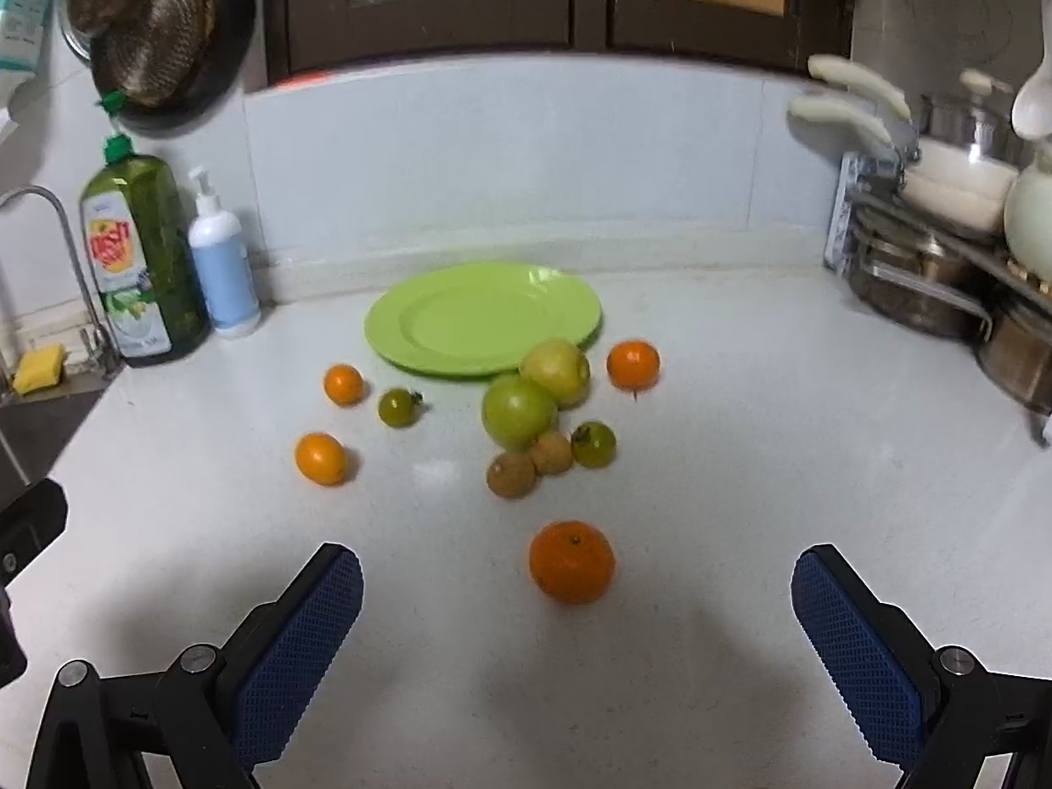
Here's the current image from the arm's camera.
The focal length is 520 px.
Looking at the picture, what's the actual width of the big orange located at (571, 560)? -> ~1.6 in.
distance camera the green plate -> ~19.3 in.
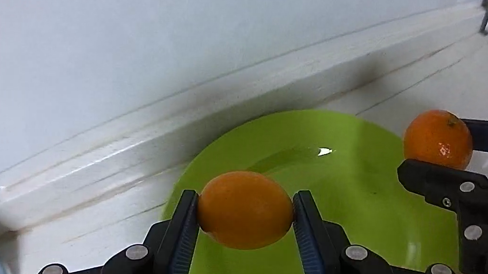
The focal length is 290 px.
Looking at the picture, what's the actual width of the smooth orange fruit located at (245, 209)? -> ~1.4 in.
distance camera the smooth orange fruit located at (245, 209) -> ~4.0 in.
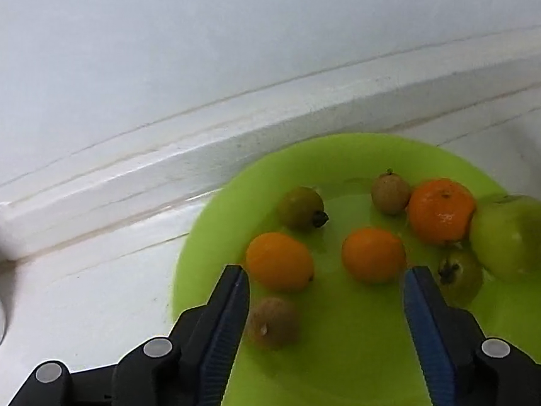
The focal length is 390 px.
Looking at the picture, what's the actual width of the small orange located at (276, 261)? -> ~1.5 in.
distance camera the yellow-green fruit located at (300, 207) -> ~9.0 in.
